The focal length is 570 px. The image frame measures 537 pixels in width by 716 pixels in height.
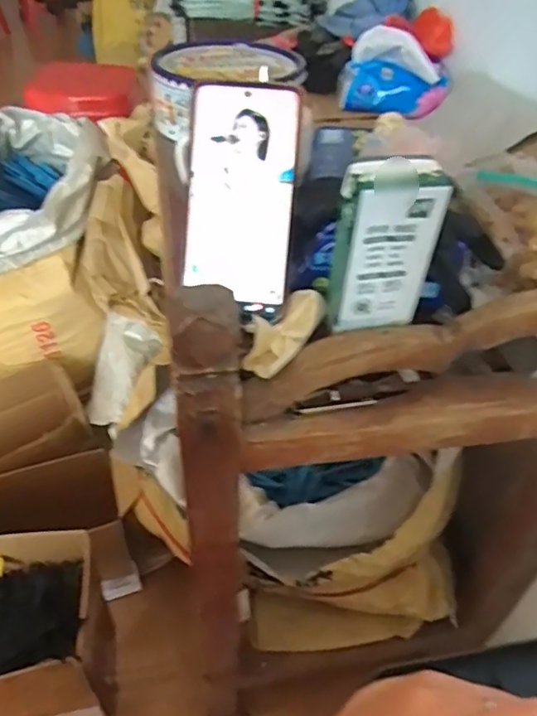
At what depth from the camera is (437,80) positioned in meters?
0.762

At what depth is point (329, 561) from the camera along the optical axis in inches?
23.05

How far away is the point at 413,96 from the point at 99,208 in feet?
1.888

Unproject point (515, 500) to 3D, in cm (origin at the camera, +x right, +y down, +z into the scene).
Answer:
(26.9, 15.6, 61.7)

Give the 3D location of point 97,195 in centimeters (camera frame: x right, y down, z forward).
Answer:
(-31.0, -29.5, 102.6)

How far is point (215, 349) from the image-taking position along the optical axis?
1.145ft

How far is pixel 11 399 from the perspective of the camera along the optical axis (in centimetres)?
108.6

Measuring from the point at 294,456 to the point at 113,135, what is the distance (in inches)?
30.60

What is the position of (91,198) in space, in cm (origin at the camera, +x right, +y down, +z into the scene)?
(-31.8, -28.6, 101.7)

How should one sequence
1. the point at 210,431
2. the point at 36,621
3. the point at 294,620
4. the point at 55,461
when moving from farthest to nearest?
the point at 55,461 > the point at 294,620 > the point at 36,621 > the point at 210,431

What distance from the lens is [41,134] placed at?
1218 mm

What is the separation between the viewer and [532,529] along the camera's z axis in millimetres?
601

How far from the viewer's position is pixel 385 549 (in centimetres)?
58.4

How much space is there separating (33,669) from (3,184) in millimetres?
1034

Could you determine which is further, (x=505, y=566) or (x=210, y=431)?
(x=505, y=566)

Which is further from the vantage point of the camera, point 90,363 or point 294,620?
point 90,363

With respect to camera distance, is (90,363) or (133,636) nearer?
(133,636)

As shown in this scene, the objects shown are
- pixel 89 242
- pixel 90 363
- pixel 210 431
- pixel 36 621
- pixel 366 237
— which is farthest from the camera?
pixel 90 363

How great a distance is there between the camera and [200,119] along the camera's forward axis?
1.283 feet

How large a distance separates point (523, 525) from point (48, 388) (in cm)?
84.6

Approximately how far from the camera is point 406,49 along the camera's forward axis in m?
0.761

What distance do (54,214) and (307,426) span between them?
2.401 feet

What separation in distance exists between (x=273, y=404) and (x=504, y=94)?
48.6cm
